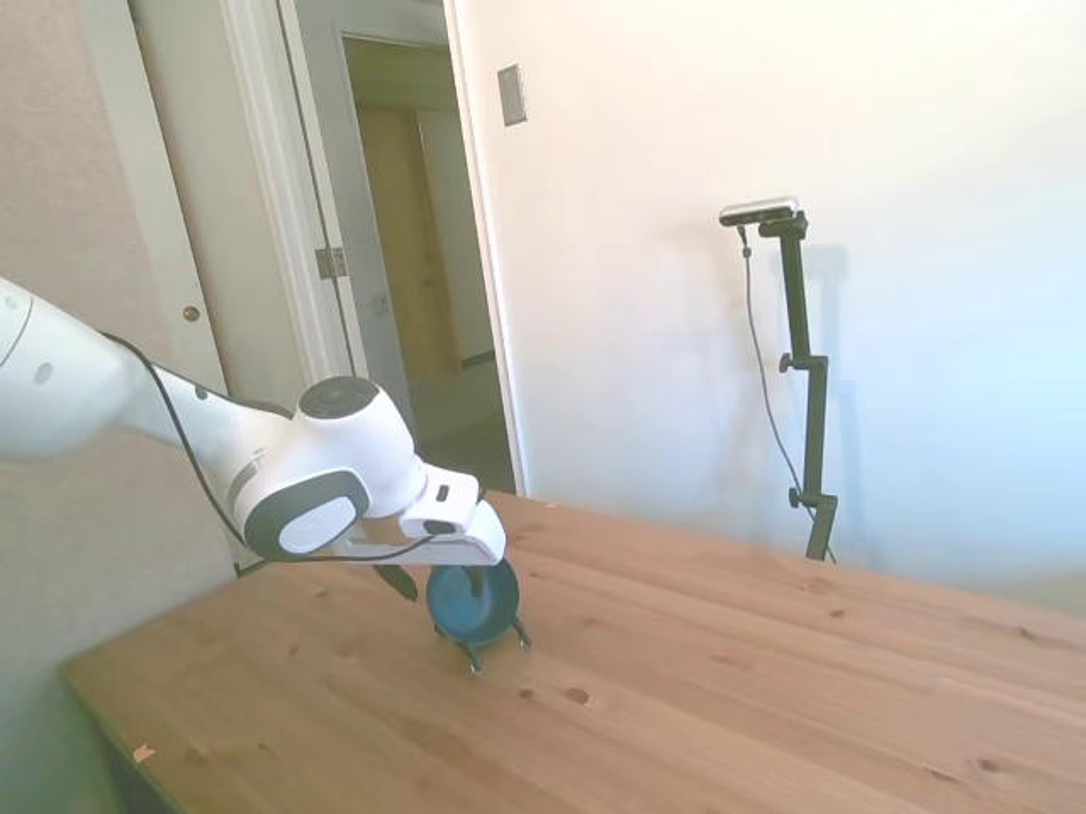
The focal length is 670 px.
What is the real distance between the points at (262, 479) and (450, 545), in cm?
22.0
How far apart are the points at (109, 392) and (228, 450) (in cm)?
18.1
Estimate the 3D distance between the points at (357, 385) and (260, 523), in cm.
14.6
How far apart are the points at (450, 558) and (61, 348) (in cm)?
42.8
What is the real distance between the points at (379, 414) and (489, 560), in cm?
22.6
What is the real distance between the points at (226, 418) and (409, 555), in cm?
24.5
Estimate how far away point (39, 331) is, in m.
0.43
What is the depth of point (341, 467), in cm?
60.4
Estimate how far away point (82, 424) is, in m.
0.45
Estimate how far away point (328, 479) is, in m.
0.59
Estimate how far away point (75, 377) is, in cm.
43.9
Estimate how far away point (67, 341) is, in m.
0.44
